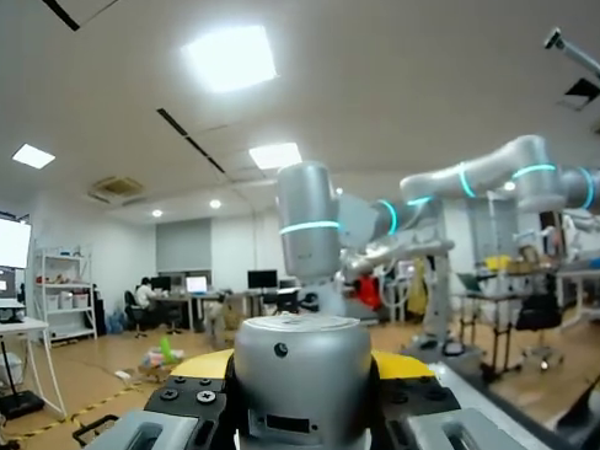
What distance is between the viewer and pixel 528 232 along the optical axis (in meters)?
3.356

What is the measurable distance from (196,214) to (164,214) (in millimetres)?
693

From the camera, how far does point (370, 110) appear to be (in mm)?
2508

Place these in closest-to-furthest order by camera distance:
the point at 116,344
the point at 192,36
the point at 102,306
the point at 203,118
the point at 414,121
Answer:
the point at 192,36 → the point at 203,118 → the point at 414,121 → the point at 116,344 → the point at 102,306

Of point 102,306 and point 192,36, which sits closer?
point 192,36

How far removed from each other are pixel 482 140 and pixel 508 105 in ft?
3.076

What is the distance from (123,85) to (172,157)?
1.495 m

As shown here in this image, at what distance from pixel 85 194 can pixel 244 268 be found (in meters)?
3.448

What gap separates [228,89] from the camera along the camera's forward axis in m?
2.056

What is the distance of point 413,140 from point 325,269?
10.825 ft

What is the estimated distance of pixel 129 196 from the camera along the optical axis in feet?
13.245

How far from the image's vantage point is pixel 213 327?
3488 mm

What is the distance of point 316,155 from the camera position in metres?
3.509

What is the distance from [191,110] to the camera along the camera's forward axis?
2.240 m

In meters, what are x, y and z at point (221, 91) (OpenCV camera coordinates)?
(-0.708, -1.215, 2.069)

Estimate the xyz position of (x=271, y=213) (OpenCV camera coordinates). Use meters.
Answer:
(-0.576, -0.234, 5.187)

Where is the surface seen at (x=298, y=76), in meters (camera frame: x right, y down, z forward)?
(-0.024, -1.288, 2.002)

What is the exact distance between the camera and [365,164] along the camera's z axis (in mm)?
3821

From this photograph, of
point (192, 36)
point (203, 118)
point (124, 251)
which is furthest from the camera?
point (124, 251)

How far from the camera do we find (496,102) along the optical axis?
6.736 feet

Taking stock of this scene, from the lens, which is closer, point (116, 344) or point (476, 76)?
point (476, 76)

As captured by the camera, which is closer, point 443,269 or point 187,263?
point 443,269

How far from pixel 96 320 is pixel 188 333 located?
1.916 meters
